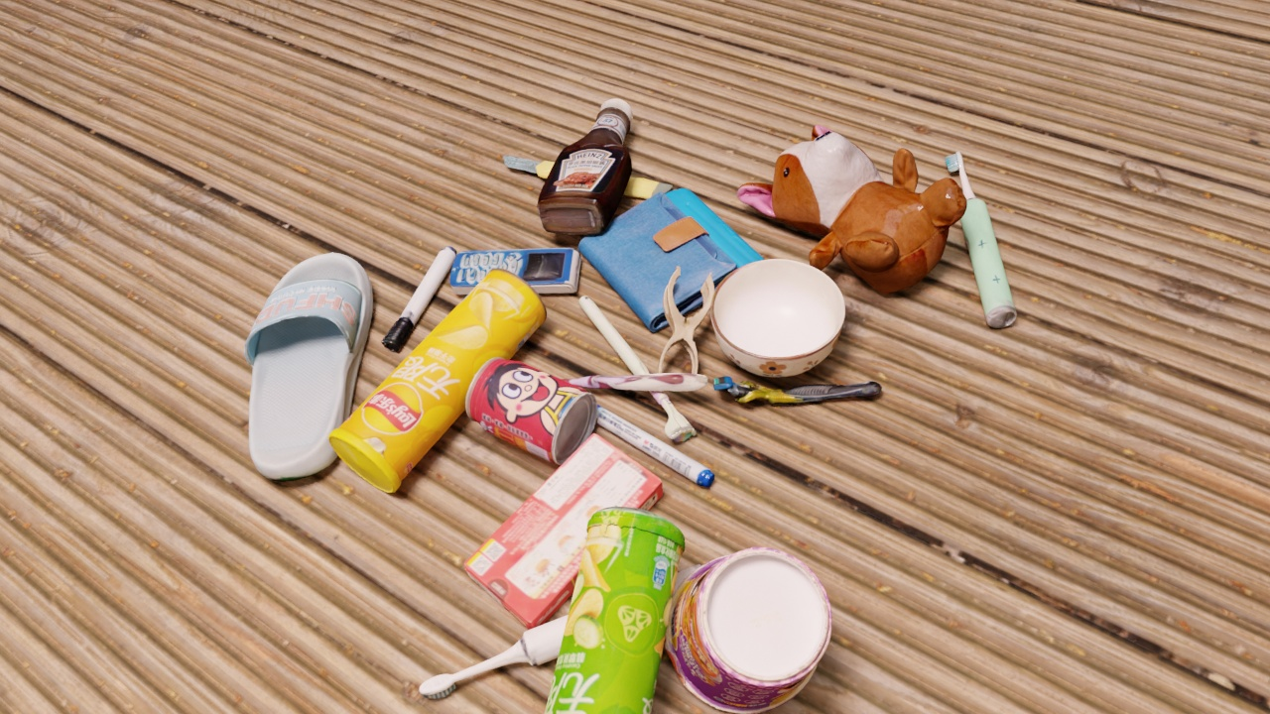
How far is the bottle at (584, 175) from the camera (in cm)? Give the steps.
Opposite edges: (624, 100), (560, 234)
Actual size across the view ≈ 15.4 cm
Size in the image = √((624 - 560)² + (234 - 100)²) = 148 px
Focal length ≈ 910 px
Depth = focal length × actual size / size in the image = 910 × 15.4 / 148 = 94.7 cm
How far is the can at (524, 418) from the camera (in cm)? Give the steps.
Opposite edges: (472, 380), (589, 435)
Actual size across the view ≈ 10.9 cm
Size in the image = √((589 - 472)² + (435 - 380)²) = 129 px
Depth = focal length × actual size / size in the image = 910 × 10.9 / 129 = 76.9 cm
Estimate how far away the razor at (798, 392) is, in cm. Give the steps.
Opposite edges: (713, 387), (880, 394)
Actual size across the view ≈ 14.3 cm
Size in the image = √((880 - 713)² + (394 - 387)²) = 167 px
Depth = focal length × actual size / size in the image = 910 × 14.3 / 167 = 77.9 cm
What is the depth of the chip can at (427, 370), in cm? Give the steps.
Opposite edges: (531, 290), (354, 471)
Actual size across the view ≈ 22.2 cm
Size in the image = √((531 - 354)² + (471 - 290)²) = 253 px
Depth = focal length × actual size / size in the image = 910 × 22.2 / 253 = 79.8 cm
